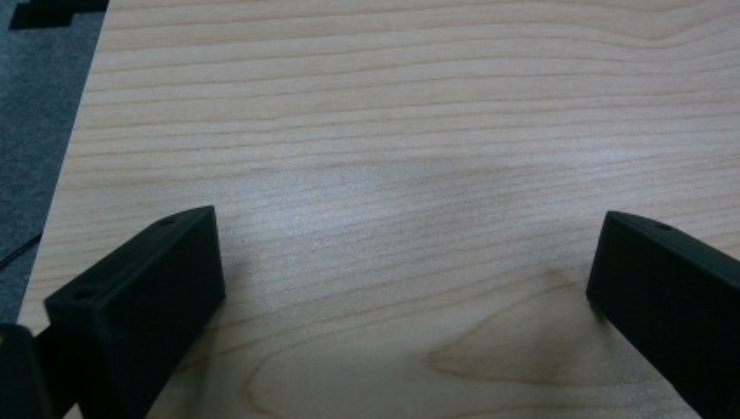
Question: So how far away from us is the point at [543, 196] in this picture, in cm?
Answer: 10.9

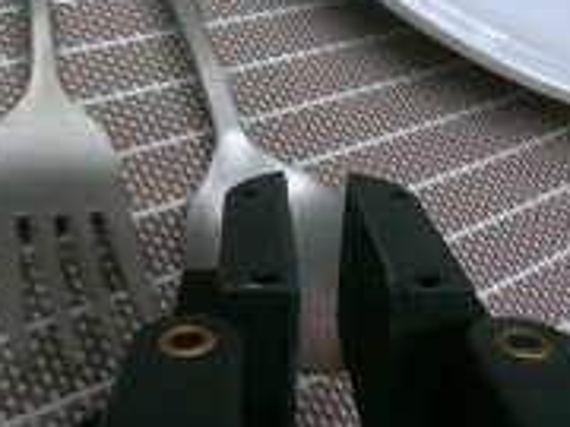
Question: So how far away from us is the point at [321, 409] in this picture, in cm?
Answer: 11.1

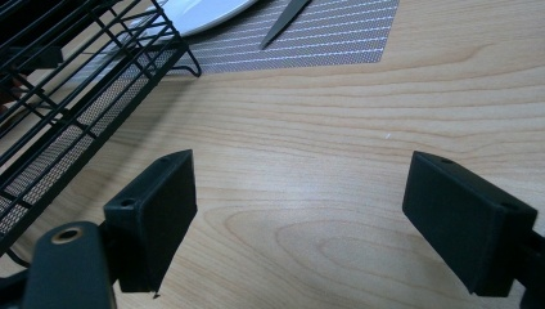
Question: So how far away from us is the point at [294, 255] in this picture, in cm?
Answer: 12.1

